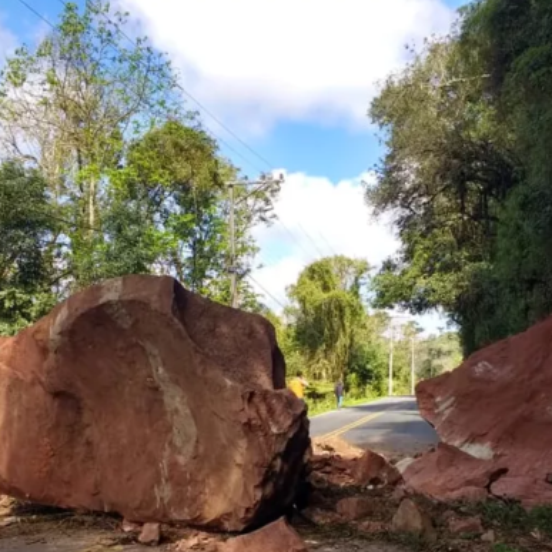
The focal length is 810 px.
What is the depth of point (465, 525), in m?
8.383
